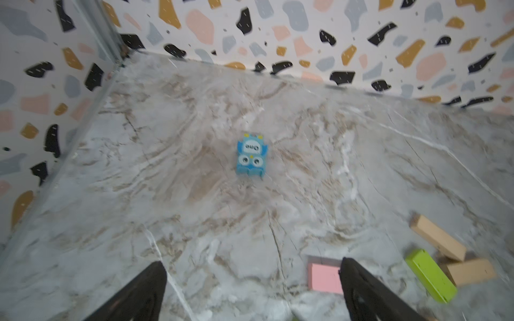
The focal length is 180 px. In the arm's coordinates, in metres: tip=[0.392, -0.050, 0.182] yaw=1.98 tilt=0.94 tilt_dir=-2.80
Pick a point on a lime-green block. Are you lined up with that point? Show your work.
Lime-green block: pixel (441, 289)
Spot straight below the gripper: (239, 269)
Offset right in the image ~ 0.287 m
Offset up in the image ~ -0.024 m
Image right, in the arm's axes = (cos(yaw), sin(yaw)) = (cos(1.98), sin(1.98)) = (-0.398, 0.917)
Image up, in the arm's axes = (-sin(yaw), cos(yaw)) = (-0.917, -0.398)
Move = offset right * image right + offset up * image up = 0.287 * (-0.398, 0.917) + (-0.024) * (-0.917, -0.398) = (-0.092, 0.273) m
Goal = tip + move = (0.392, -0.050) + (-0.092, 0.273) = (0.300, 0.223) m
Length of the move = sqrt((-0.092)**2 + 0.273**2) = 0.288 m
Lined up (within 0.02 m)? 0.288 >= 0.02, so no
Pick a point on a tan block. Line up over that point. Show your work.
Tan block: pixel (431, 232)
Spot straight below the gripper: (239, 269)
Offset right in the image ~ 0.303 m
Offset up in the image ~ 0.048 m
Image right, in the arm's axes = (cos(yaw), sin(yaw)) = (cos(1.98), sin(1.98)) = (-0.398, 0.917)
Image up, in the arm's axes = (-sin(yaw), cos(yaw)) = (-0.917, -0.398)
Move = offset right * image right + offset up * image up = 0.303 * (-0.398, 0.917) + 0.048 * (-0.917, -0.398) = (-0.165, 0.259) m
Goal = tip + move = (0.392, -0.050) + (-0.165, 0.259) = (0.227, 0.209) m
Length of the move = sqrt((-0.165)**2 + 0.259**2) = 0.307 m
Lined up to begin with (within 0.02 m)? 0.307 >= 0.02, so no
